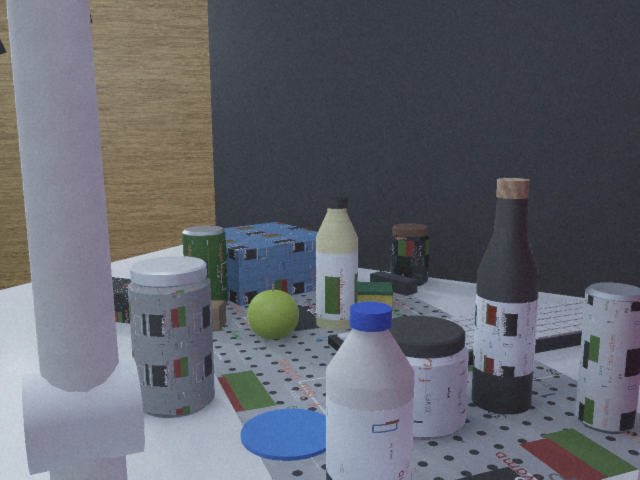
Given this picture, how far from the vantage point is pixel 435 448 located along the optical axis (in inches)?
21.94

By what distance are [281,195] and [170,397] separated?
34.88 inches

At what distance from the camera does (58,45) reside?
0.351 meters

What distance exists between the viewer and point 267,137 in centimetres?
144.5

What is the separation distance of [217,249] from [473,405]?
468mm

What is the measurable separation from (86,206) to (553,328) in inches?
25.67

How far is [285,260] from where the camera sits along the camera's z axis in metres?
1.019

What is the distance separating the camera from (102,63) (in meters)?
2.834

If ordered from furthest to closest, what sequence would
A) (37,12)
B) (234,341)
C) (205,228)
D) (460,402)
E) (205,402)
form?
(205,228), (234,341), (205,402), (460,402), (37,12)

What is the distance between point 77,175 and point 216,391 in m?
0.377

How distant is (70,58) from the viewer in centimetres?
35.5

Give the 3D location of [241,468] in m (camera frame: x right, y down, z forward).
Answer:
(-0.066, 0.193, 0.527)

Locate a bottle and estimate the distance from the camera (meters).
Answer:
(506,308), 0.600 meters

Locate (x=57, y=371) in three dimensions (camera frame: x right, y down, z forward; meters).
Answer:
(-0.151, 0.076, 0.359)

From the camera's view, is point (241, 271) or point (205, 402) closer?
point (205, 402)

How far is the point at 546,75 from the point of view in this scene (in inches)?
43.80

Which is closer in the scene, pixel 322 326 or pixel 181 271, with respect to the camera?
pixel 181 271

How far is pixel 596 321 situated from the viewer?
56.9 cm
